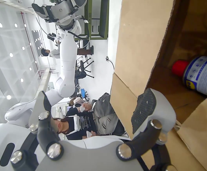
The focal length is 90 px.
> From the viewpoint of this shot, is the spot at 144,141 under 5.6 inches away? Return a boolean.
true
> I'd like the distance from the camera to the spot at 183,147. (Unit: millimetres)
107 millimetres
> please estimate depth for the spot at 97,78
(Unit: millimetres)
2877 millimetres
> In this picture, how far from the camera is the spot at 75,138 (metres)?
0.955 metres
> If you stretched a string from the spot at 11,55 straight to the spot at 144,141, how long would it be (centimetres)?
605.5 centimetres
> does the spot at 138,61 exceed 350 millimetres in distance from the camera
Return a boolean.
false
